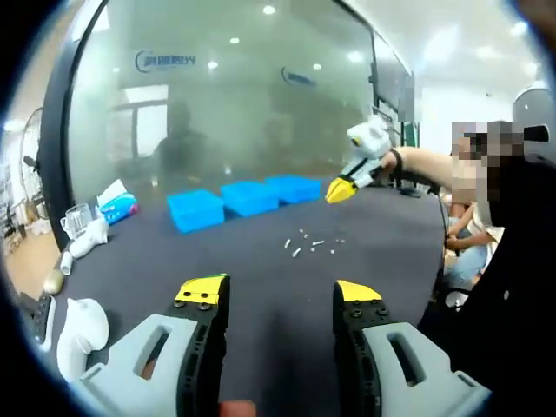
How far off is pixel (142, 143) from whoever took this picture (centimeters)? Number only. 46.4
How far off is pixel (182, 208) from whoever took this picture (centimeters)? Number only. 36.6
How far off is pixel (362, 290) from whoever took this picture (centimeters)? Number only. 8.6
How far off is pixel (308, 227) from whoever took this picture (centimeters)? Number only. 39.9
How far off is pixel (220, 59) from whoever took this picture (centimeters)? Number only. 52.9
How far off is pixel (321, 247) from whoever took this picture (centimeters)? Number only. 31.9
